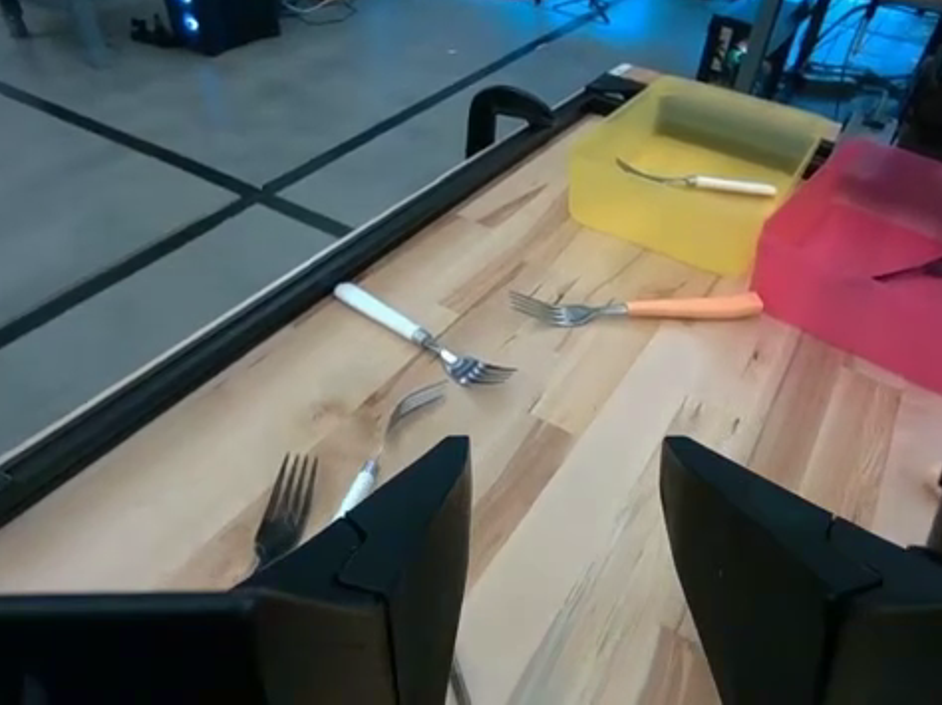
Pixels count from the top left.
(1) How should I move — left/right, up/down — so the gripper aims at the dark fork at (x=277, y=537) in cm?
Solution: left: 13.5 cm / down: 15.5 cm
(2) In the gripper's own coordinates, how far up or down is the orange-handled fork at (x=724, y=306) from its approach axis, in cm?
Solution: down: 8.1 cm
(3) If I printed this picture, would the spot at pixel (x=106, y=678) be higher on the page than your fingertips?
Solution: no
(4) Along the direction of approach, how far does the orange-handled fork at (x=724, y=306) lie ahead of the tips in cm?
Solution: 38.6 cm
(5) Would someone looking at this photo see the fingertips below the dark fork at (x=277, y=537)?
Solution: no
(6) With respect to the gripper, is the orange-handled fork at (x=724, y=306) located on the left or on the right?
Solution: right
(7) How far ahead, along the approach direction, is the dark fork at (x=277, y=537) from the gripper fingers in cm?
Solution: 19.4 cm
